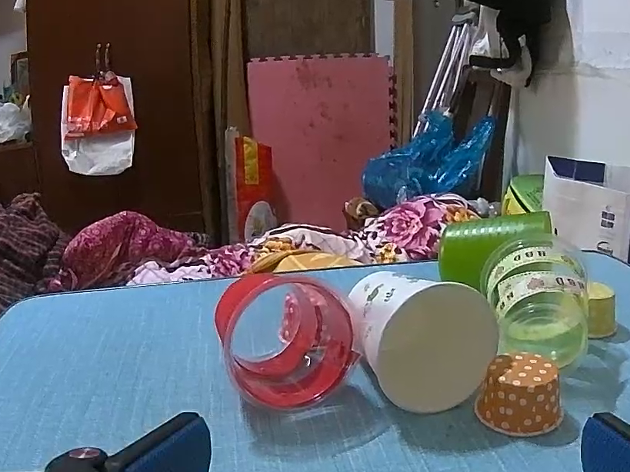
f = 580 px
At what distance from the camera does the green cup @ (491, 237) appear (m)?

Roughly 0.422 m from the viewpoint.

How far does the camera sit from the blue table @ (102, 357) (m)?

Estimated at 0.356 m.

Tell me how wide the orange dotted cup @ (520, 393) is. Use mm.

About 43 mm, judging by the image.

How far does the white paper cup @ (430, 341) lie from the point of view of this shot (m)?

Somewhere near 0.295 m.

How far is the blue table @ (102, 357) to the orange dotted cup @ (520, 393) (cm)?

I get 27.1 cm.

